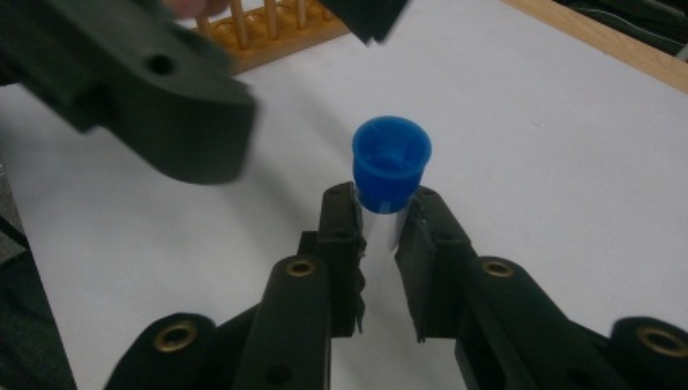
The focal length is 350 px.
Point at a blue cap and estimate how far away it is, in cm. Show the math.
Location: (393, 150)
Edge pixels: (391, 117), (391, 212)
Span in pixels = 212 − 117 = 95 px
Actual span ≈ 2.1 cm
Distance = focal length × actual span / span in pixels = 350 × 2.1 / 95 = 7.7 cm
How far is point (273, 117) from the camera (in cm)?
28.7
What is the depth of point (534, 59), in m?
0.347
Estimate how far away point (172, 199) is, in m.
0.239
